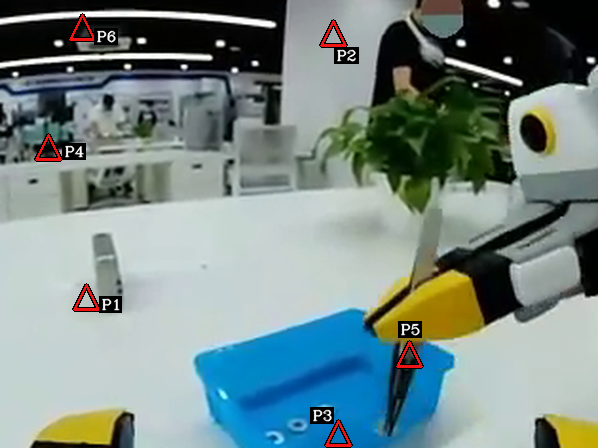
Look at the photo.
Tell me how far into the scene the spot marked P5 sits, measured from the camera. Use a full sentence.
The estimated depth of the spot marked P5 from the camera is 0.18 m.
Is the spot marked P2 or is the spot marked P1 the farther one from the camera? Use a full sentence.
Of the pair the spot marked P2 and the spot marked P1, the one farther out is the spot marked P2.
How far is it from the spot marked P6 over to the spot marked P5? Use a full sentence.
The spot marked P6 and the spot marked P5 sit about 5.82 m from each other.
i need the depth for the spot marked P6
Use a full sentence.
From where the picture was taken, the spot marked P6 is about 4.37 m away.
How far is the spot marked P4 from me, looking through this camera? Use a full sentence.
In camera coordinates, the spot marked P4 has a depth of 4.41 m.
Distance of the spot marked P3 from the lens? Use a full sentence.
From the viewpoint of this photo, the spot marked P3 is 0.22 m away.
